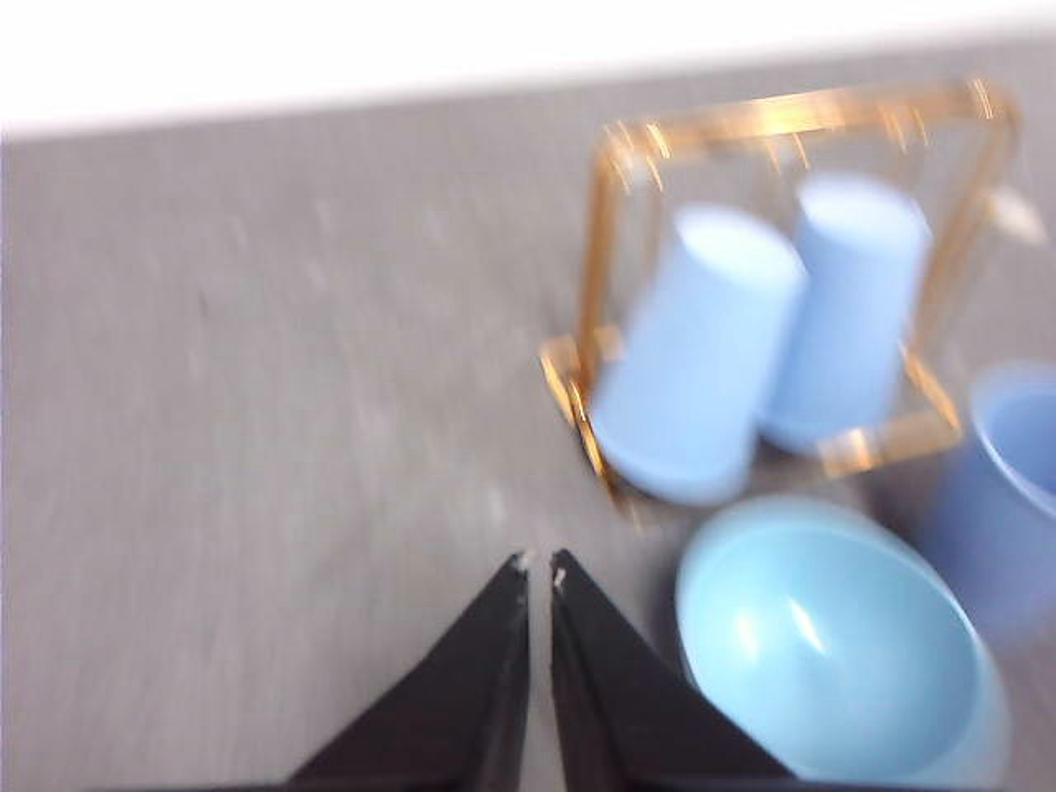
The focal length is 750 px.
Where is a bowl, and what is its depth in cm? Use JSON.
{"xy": [822, 634], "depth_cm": 34.8}
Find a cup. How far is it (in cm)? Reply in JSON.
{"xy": [677, 405], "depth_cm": 33.5}
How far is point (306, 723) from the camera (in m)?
0.322
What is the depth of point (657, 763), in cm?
6.9
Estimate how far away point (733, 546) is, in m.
0.334
